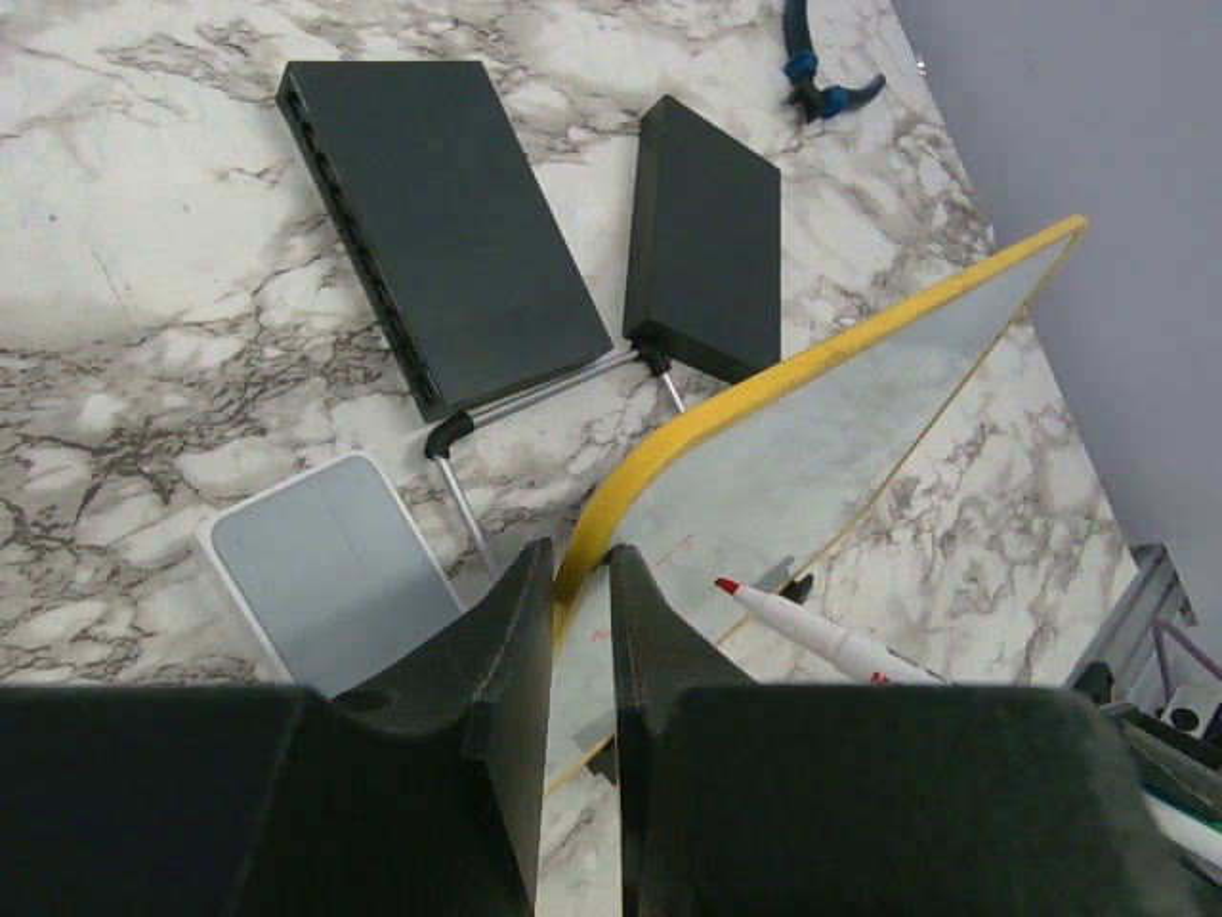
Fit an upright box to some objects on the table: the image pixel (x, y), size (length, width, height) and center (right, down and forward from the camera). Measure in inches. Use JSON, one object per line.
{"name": "black rectangular box", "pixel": [472, 283], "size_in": [6.3, 4.0, 0.9], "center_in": [-2.9, -4.1, 13.8]}

